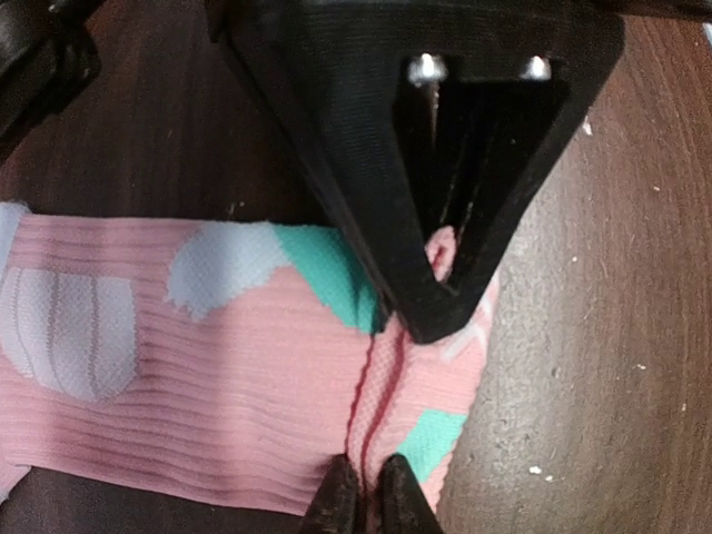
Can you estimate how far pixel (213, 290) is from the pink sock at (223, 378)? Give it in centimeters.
2.4
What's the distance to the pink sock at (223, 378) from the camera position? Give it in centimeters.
9.3
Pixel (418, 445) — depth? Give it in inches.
3.5
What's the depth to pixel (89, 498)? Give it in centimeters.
9.8
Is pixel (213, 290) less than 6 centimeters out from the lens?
No.
